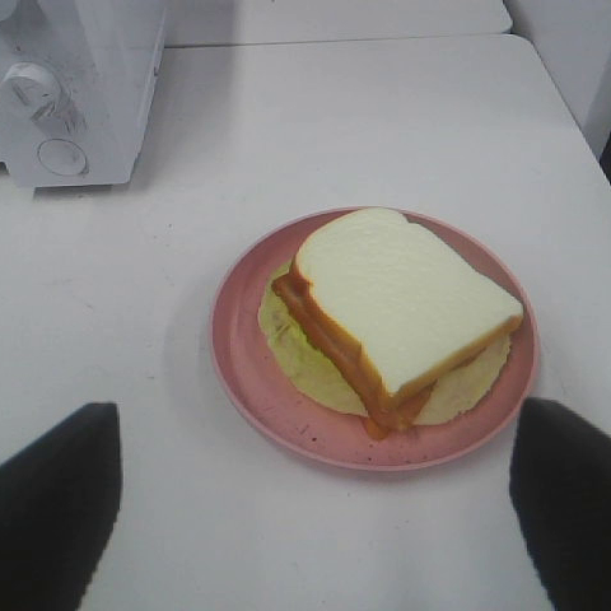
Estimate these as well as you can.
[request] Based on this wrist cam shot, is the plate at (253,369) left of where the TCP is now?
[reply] Yes
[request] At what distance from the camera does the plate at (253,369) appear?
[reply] 41.2 cm
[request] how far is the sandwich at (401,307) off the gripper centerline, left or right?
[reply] 5.7 cm to the right
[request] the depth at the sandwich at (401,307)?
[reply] 38.8 cm
